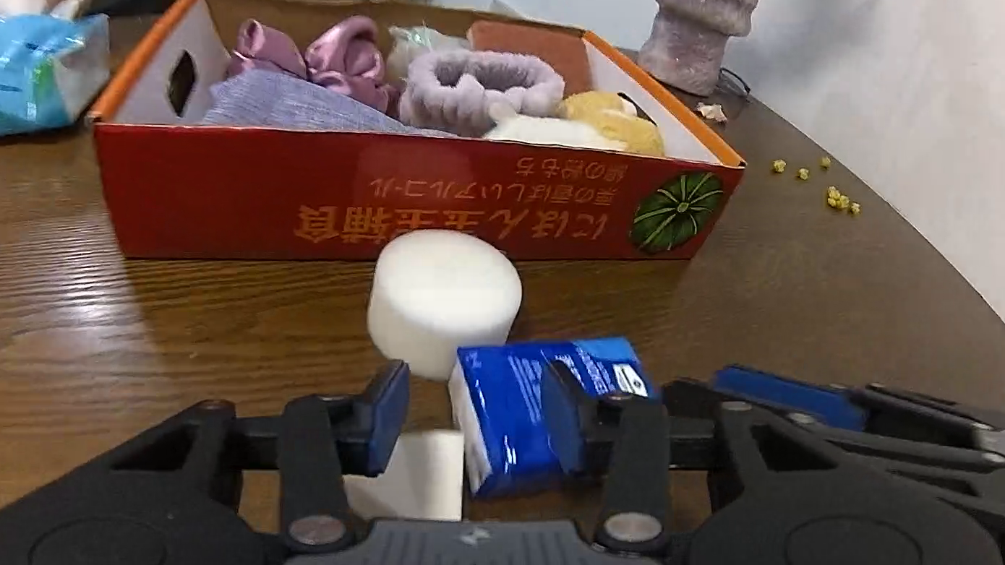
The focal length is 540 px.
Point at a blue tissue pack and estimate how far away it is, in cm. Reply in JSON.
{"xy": [494, 384], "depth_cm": 18.2}
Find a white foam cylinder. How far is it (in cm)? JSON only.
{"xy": [445, 290], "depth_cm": 20.5}
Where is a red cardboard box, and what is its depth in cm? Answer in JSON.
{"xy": [209, 192], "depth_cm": 20.3}
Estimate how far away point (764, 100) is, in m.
0.743
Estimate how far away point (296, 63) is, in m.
0.323
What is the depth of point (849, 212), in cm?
47.8
